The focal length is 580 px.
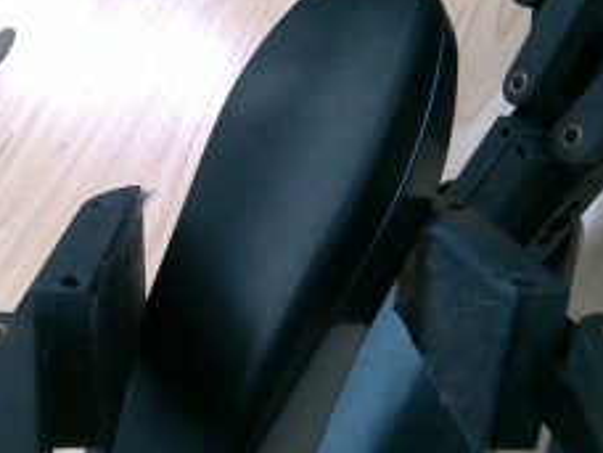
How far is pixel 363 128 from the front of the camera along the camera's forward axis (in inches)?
3.12

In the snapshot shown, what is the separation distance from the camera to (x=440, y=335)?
9.1cm

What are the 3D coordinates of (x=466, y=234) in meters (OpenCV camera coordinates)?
(0.023, 0.001, 0.087)

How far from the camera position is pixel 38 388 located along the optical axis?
0.187 feet

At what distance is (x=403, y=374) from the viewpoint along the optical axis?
0.166m

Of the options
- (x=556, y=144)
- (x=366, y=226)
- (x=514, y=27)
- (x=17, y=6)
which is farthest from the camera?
(x=17, y=6)

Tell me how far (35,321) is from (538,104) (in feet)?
0.383

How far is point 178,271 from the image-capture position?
0.093 m

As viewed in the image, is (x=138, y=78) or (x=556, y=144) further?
(x=138, y=78)

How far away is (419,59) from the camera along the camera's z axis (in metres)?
0.079

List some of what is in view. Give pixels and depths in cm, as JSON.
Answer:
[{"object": "case", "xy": [316, 133], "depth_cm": 8.4}]

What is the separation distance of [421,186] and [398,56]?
1.8 centimetres

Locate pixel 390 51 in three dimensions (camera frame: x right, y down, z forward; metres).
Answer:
(0.012, -0.024, 0.081)

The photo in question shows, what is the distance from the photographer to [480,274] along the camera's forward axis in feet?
0.259

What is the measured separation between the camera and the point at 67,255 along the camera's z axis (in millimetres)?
78

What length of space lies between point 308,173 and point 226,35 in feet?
0.761

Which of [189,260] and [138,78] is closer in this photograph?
[189,260]

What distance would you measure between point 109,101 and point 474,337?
28.0 cm
